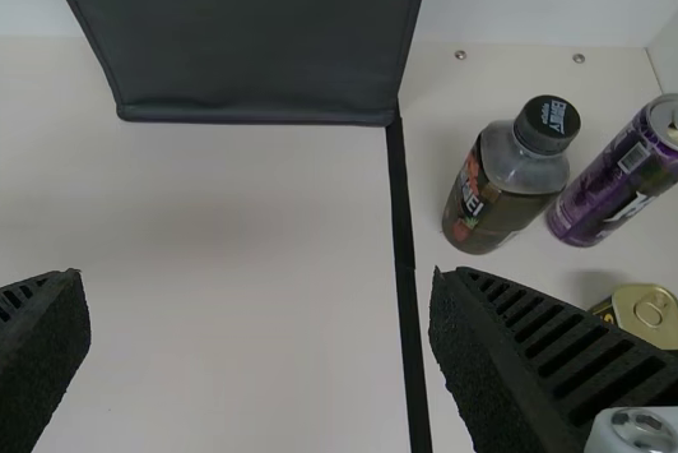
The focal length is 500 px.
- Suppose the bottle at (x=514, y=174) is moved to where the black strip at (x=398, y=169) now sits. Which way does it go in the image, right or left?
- Left.
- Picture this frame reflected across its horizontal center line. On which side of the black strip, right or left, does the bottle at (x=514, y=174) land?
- Right.
